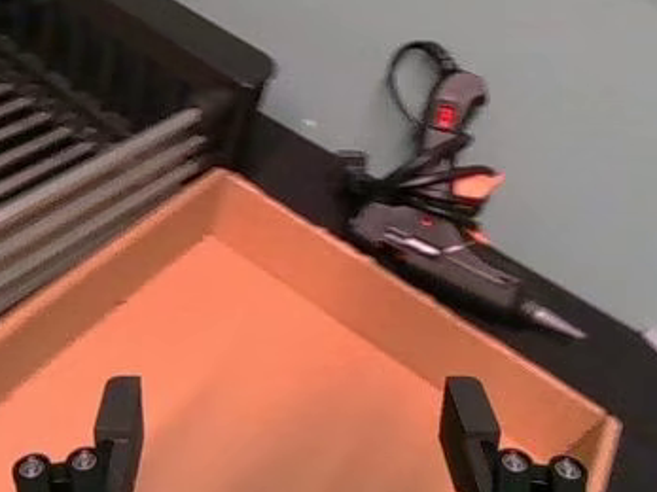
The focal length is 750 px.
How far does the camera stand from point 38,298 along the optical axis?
264 millimetres

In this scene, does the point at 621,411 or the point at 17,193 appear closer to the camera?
the point at 17,193

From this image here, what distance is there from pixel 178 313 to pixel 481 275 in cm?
14.8

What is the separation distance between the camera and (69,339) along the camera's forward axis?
29.6 cm

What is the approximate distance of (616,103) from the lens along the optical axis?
0.355 metres

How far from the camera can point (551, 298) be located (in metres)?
0.411

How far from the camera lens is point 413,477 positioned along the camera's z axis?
30.8 cm

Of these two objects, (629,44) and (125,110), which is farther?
(125,110)

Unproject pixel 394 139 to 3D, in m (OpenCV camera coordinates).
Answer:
(0.037, -0.061, 0.425)

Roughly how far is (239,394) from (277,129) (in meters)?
0.198

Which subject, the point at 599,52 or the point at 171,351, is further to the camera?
the point at 599,52

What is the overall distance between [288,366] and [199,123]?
111mm

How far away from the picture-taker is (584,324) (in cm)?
40.4

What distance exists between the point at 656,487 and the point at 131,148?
0.868 feet

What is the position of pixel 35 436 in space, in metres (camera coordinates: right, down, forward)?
(-0.107, 0.069, 0.269)

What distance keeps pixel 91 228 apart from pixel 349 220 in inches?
6.33

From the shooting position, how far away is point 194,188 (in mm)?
331

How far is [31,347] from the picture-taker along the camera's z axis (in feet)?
0.890

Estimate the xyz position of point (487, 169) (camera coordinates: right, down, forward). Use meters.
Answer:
(0.079, -0.039, 0.379)

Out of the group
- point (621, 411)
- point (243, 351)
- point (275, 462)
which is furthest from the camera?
point (621, 411)

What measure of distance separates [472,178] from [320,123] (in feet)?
0.366

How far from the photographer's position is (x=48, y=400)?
0.920 feet

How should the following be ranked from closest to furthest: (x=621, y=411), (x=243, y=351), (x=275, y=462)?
1. (x=275, y=462)
2. (x=243, y=351)
3. (x=621, y=411)
